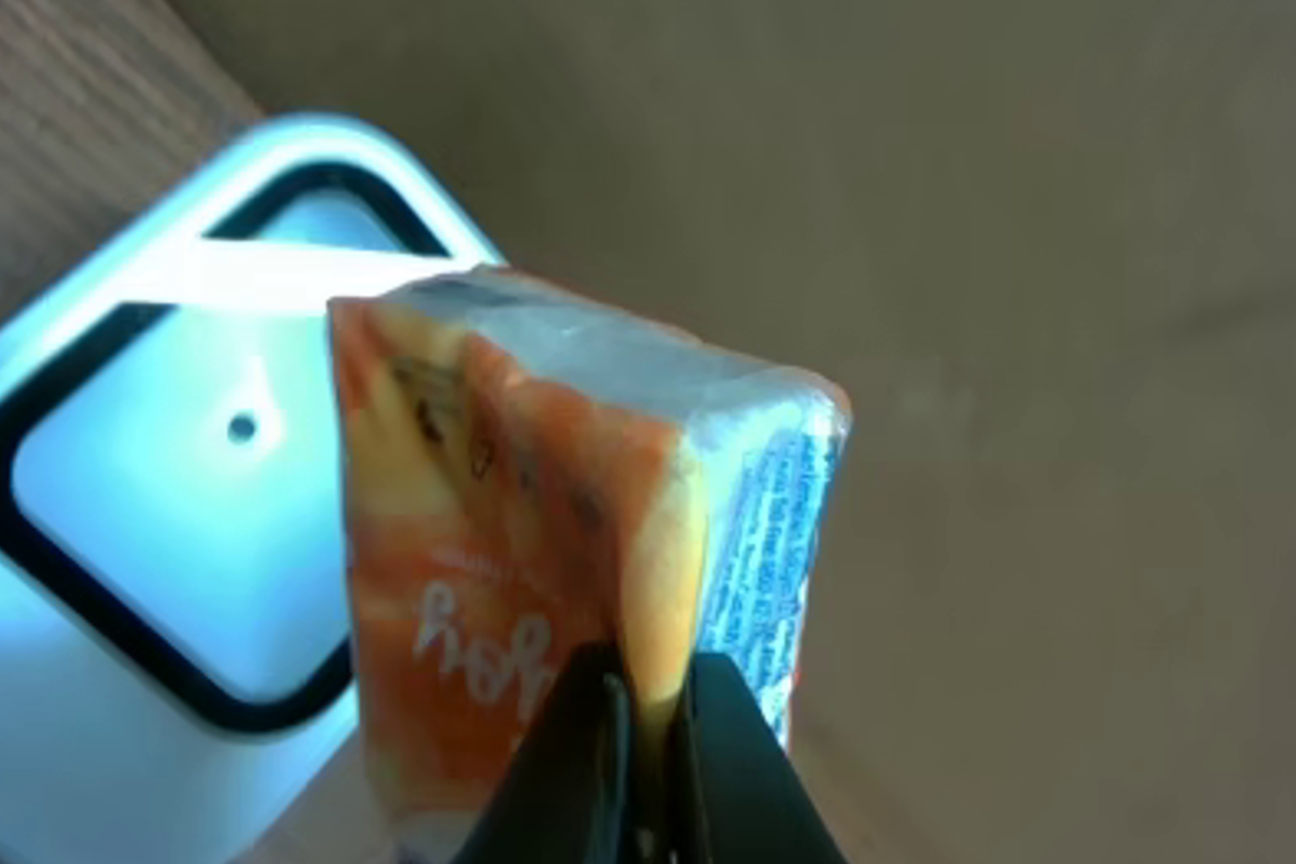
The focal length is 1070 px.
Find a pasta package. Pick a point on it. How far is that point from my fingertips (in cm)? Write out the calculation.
Where the fingertips would meet: at (665, 705), depth ~ 9.5 cm
Pasta package: at (591, 463), depth ~ 9.0 cm
Ahead = object depth - fingertip depth = 9.0 - 9.5 = -0.5 cm
Right of the fingertips ~ -0.6 cm
Down from the fingertips ~ -2.2 cm
Total distance = sqrt(ahead**2 + right**2 + down**2) = sqrt((-0.5)**2 + (-0.6)**2 + (-2.2)**2) = 2.3 cm
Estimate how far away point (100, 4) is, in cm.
25.7
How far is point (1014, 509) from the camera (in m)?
0.275
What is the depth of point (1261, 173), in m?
0.198
